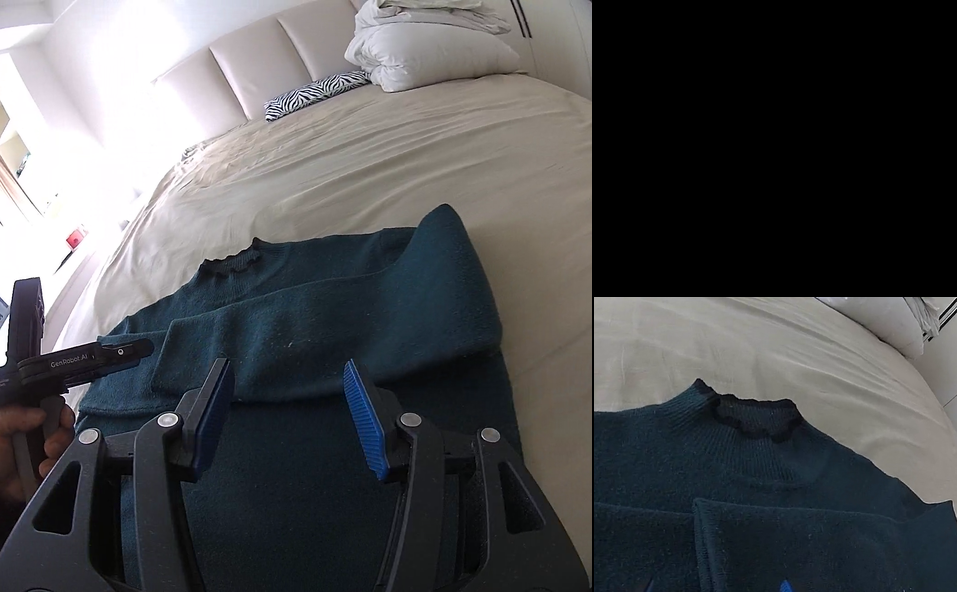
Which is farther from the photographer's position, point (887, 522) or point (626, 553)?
point (887, 522)

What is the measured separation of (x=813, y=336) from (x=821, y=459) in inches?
14.25

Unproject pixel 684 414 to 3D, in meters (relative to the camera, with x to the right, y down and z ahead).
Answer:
(-0.066, -0.024, 0.200)

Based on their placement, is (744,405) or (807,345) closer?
(744,405)

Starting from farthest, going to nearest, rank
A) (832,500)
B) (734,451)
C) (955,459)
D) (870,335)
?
(870,335) → (955,459) → (832,500) → (734,451)

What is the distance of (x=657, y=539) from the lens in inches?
5.09

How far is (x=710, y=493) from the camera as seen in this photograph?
0.175m

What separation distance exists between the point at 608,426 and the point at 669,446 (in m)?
0.044

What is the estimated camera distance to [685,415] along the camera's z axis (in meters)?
0.200

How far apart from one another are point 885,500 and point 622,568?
27.0cm

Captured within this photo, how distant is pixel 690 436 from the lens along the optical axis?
194 millimetres

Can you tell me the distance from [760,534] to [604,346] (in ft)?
0.710

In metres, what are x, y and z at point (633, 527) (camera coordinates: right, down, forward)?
(-0.072, 0.041, 0.125)

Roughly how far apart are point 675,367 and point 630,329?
7.8 cm

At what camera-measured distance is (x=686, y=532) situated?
14.1 centimetres

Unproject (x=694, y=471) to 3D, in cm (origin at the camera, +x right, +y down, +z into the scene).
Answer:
(-5.3, 1.7, 17.8)

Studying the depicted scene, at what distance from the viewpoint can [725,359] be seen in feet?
0.967

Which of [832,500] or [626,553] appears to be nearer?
[626,553]

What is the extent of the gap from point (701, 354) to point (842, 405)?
0.199 meters

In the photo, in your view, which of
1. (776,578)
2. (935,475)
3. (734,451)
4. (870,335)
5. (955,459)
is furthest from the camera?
(870,335)

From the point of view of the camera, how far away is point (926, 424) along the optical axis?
64.3cm

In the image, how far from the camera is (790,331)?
1.620 feet

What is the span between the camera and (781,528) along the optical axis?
0.170m
